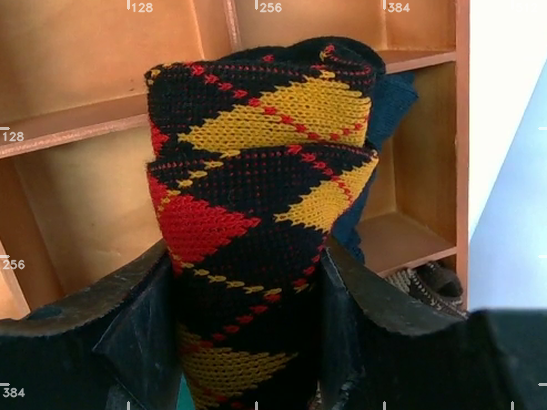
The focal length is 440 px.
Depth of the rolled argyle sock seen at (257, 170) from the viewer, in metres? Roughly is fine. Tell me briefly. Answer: That's 0.10 m.
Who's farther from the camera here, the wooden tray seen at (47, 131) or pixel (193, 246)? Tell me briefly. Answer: the wooden tray seen at (47, 131)
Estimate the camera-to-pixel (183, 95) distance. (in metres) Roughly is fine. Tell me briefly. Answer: Approximately 0.10 m.
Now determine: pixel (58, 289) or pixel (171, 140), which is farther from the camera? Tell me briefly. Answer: Probably pixel (58, 289).
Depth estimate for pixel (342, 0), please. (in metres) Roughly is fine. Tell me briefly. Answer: 0.19 m or so.
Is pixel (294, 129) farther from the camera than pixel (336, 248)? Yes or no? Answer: no
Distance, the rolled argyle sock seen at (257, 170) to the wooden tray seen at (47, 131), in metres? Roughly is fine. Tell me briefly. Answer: Just about 0.08 m.
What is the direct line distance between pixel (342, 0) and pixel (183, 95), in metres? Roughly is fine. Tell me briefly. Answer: Somewhere around 0.12 m.
